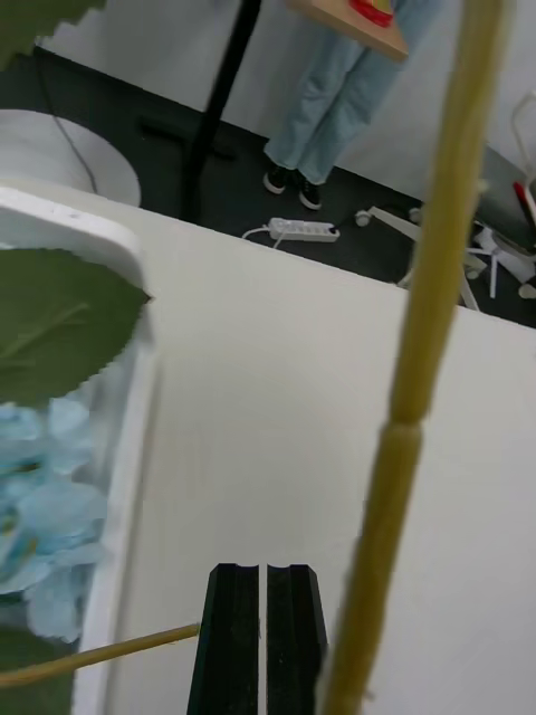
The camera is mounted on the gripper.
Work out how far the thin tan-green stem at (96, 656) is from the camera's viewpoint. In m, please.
Roughly 0.202 metres
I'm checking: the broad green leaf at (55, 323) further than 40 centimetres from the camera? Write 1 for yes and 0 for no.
0
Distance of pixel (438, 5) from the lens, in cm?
Roughly 137.0 centimetres
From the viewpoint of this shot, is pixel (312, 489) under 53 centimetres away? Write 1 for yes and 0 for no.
1
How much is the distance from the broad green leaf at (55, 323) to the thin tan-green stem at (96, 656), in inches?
Roughly 6.2 inches
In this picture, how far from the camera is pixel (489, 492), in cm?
Roughly 43.5 centimetres
